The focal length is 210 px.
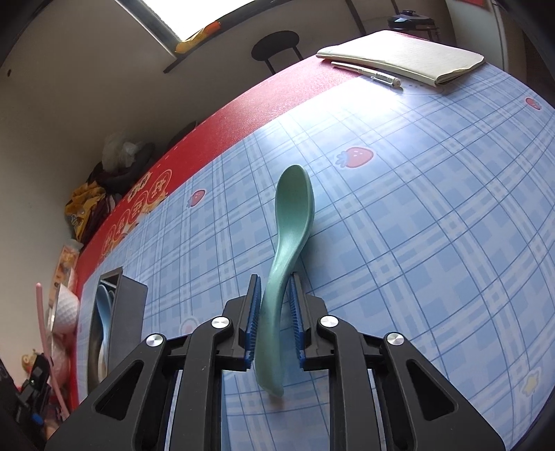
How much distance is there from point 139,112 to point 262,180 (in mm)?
1138

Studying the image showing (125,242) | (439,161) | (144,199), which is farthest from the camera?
(144,199)

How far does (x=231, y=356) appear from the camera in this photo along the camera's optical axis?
64 mm

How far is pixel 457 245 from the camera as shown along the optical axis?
0.087m

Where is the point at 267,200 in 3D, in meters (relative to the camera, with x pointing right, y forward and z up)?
(-0.005, 0.178, 0.025)

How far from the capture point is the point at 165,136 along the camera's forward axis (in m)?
1.013

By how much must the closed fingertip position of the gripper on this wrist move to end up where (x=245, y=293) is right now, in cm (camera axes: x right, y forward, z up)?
(-2.1, 1.5, -0.7)

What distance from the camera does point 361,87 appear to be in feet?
0.646

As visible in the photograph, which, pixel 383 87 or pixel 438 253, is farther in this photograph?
pixel 383 87

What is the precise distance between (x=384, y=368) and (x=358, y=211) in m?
0.098

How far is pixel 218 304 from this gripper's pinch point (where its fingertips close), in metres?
0.051

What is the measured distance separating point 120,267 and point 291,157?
214mm

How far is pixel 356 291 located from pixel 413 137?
0.128m

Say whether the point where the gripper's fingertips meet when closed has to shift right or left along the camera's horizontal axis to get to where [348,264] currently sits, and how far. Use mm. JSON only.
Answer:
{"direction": "right", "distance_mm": 43}

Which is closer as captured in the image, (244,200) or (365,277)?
(365,277)

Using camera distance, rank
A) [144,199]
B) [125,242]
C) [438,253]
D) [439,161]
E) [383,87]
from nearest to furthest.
1. [438,253]
2. [439,161]
3. [383,87]
4. [125,242]
5. [144,199]

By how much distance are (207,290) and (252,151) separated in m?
0.157

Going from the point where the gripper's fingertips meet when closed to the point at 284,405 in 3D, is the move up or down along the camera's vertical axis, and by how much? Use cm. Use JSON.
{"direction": "down", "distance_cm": 6.3}

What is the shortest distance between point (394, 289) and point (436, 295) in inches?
0.97

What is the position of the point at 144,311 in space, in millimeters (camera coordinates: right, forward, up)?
(-144, 196, -90)

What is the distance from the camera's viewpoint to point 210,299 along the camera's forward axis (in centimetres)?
15.7

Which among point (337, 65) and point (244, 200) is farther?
point (337, 65)

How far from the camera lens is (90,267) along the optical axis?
0.415m

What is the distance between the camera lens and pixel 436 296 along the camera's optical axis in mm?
83

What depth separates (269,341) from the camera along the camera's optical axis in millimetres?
97

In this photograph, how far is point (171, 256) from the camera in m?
0.215

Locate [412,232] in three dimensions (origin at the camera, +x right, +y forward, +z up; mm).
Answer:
(80, 106, -1)
